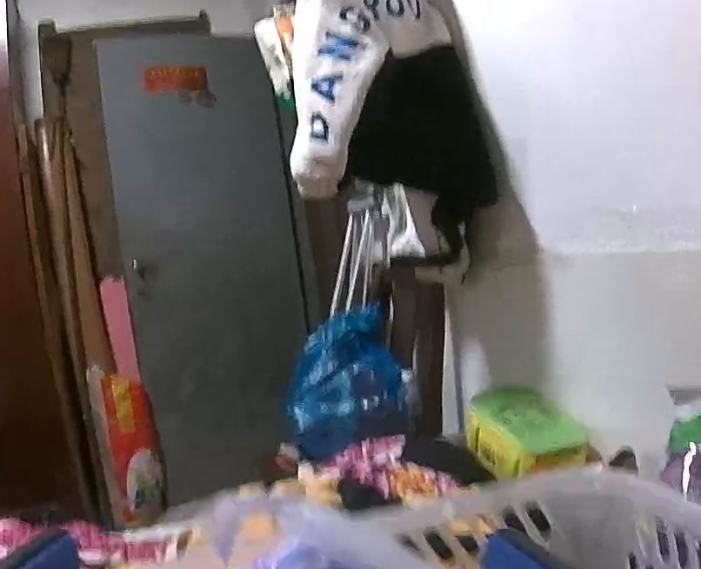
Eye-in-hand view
Operator: Compute the depth of the point at <211, 228> in camera coordinates.
[A] 1.27 meters [B] 2.61 meters
Robot: B
Operator: How far does the camera sit from the point at <441, 384>?
[A] 0.51 meters [B] 1.73 meters [C] 0.93 meters
Robot: B
Operator: Is the point at <51, 157> more than 4 meters from where the picture was taken?
[A] No [B] Yes
Robot: A
